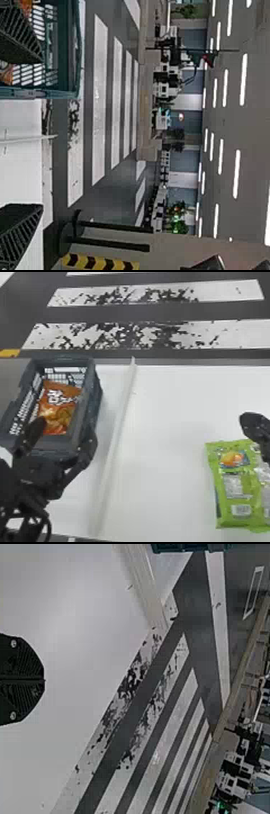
1. Estimate how far from the lens the surface at (171,785) is.
Approximately 405 cm.
2. Which one's nearer, the surface at (23,606) or the surface at (63,773)?
The surface at (23,606).
3. the surface at (214,772) vs the surface at (169,680), which is further away
The surface at (214,772).
4. Along the viewing direction, how far away is the surface at (224,763)?
Approximately 852 cm.
5. What depth would a depth sensor at the camera report for the surface at (100,676)?
Approximately 50 cm.
6. what's the real distance the surface at (171,785) to the surface at (63,773)
Approximately 397 cm.
7. Can you estimate how far the surface at (100,676) is from the surface at (214,772)?
Approximately 728 cm.
8. Please determine how far apart the surface at (169,680) and the surface at (23,606) are.
Approximately 256 cm.
